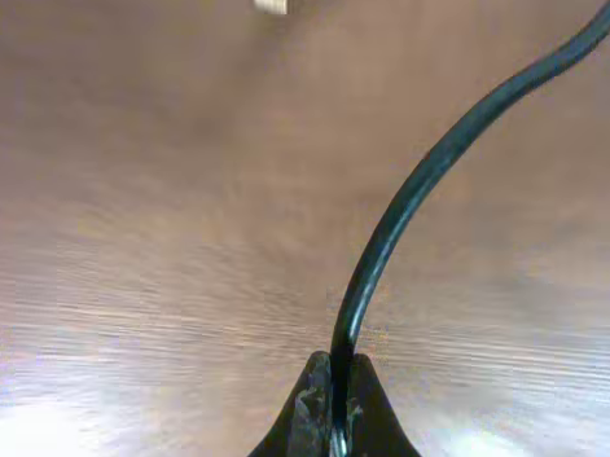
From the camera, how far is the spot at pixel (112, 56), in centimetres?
17 centimetres
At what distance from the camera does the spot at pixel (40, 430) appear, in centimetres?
18 centimetres
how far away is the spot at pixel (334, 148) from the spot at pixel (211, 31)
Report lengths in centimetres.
7 centimetres
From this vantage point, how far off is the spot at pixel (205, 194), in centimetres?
17 centimetres
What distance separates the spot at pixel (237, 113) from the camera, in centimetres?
17 centimetres
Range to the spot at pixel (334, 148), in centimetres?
16 centimetres
